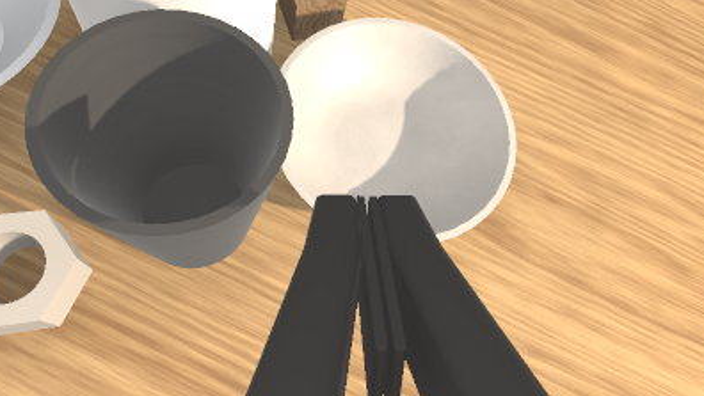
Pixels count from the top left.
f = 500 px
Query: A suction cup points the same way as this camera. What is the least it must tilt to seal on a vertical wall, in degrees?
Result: 67 deg
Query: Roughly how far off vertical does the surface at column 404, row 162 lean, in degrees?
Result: 90 deg
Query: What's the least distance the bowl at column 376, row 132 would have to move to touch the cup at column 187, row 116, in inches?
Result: 0.3 inches
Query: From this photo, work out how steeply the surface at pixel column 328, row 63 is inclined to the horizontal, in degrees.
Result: 53 deg
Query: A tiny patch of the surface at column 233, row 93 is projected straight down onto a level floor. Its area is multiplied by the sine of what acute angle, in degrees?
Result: 7 deg
